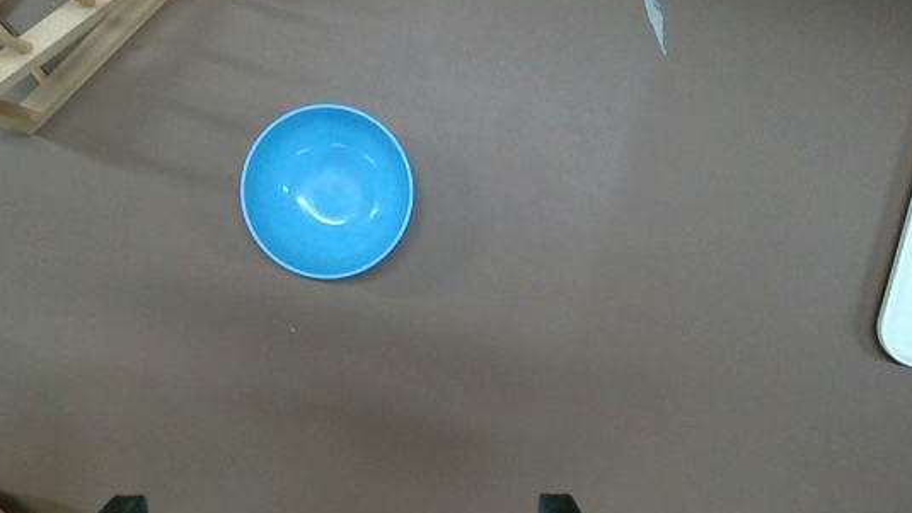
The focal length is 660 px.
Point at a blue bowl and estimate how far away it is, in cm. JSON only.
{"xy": [326, 176], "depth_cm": 54.8}
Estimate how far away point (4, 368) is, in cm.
59.3
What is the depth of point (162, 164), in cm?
56.9
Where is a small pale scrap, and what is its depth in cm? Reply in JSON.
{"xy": [657, 17], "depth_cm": 53.6}
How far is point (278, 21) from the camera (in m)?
0.553
